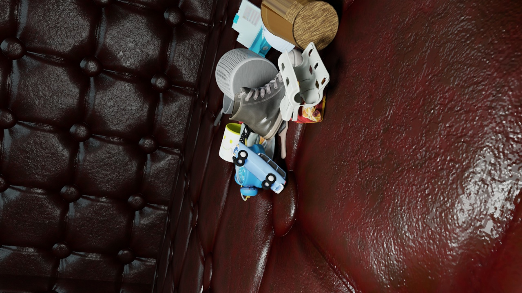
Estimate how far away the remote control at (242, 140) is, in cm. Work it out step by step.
Edges: (248, 126), (235, 165)
Actual size across the line of sight: about 12.0 cm
Size in the image = sqrt((248 - 235)^2 + (165 - 126)^2) = 41 px
Focal length: about 370 px
Depth = focal length * actual size / size in the image = 370 * 12.0 / 41 = 108.3 cm
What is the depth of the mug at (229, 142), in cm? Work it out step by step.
Edges: (235, 122), (225, 160)
Actual size across the line of sight: about 12.9 cm
Size in the image = sqrt((235 - 225)^2 + (160 - 122)^2) = 39 px
Depth = focal length * actual size / size in the image = 370 * 12.9 / 39 = 122.4 cm
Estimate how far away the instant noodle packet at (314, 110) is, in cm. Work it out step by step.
Edges: (323, 91), (322, 119)
Actual size across the line of sight: about 5.9 cm
Size in the image = sqrt((323 - 322)^2 + (119 - 91)^2) = 28 px
Depth = focal length * actual size / size in the image = 370 * 5.9 / 28 = 78.0 cm
